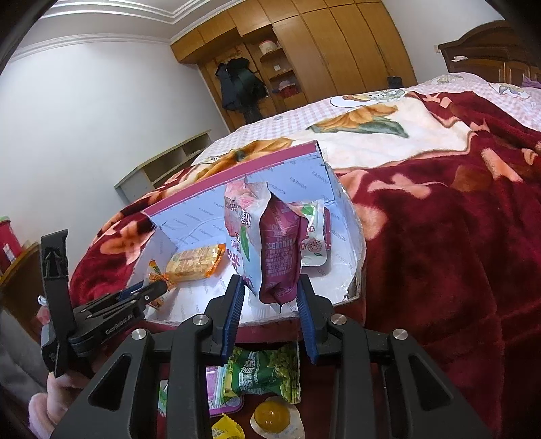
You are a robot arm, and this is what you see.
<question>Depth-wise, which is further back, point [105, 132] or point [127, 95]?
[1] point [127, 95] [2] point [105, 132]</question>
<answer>1</answer>
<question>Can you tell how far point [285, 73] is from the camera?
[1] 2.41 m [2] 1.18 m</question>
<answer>1</answer>
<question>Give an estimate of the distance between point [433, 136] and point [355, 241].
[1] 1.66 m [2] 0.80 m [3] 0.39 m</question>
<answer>3</answer>
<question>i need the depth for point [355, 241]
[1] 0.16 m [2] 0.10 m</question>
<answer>1</answer>
